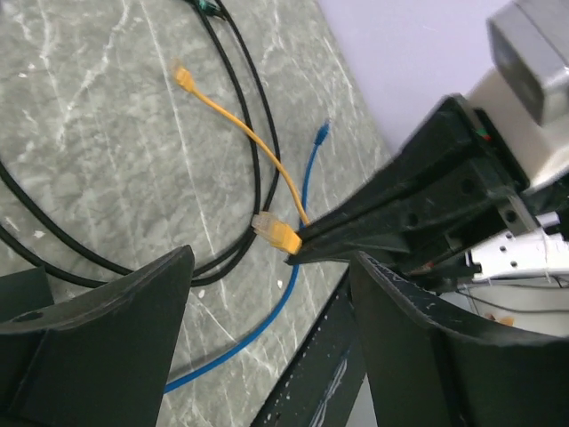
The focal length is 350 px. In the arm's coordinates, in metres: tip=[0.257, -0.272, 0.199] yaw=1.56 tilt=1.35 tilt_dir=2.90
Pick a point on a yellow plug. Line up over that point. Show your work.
Yellow plug: at (273, 230)
Going straight down, the gripper lands at: (109, 298)
Gap right in the image ≈ 0.022 m
Gap up in the image ≈ 0.022 m
Image right, in the arm's axes = (cos(yaw), sin(yaw)) = (cos(1.56), sin(1.56)) = (0.011, 1.000)
Image up, in the arm's axes = (-sin(yaw), cos(yaw)) = (-1.000, 0.011)
Move = gap right · image right + gap up · image up = 0.022 · (0.011, 1.000) + 0.022 · (-1.000, 0.011) = (-0.022, 0.022) m
New position = tip + move = (0.257, -0.272) + (-0.022, 0.022) = (0.235, -0.250) m
Length of the move = √((-0.022)² + 0.022²) = 0.031 m
Lined up before moving (within 0.02 m)? 0.031 ≥ 0.02, so no
